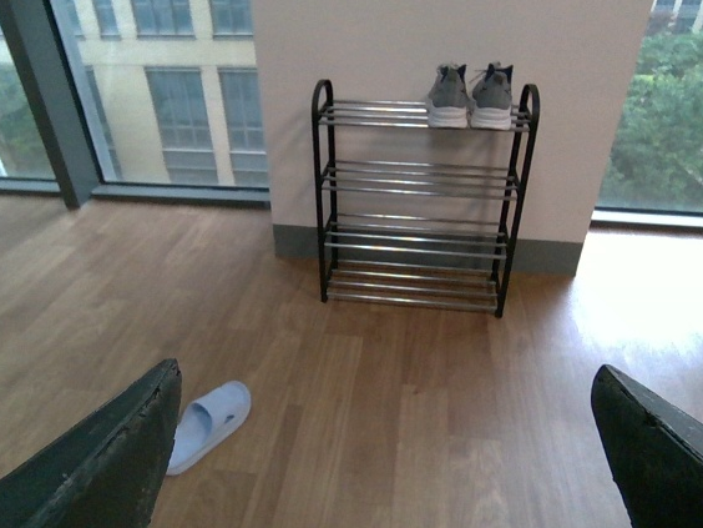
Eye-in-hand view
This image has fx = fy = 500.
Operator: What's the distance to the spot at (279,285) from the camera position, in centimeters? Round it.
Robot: 137 centimeters.
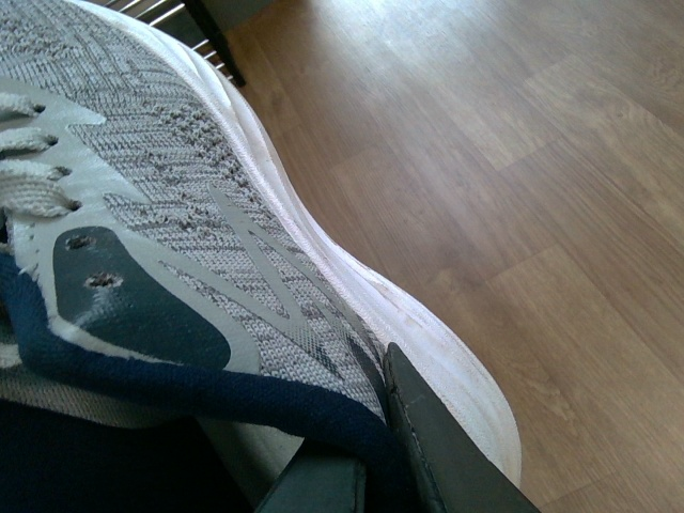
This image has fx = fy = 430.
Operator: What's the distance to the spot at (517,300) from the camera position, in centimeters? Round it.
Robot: 55 centimeters.
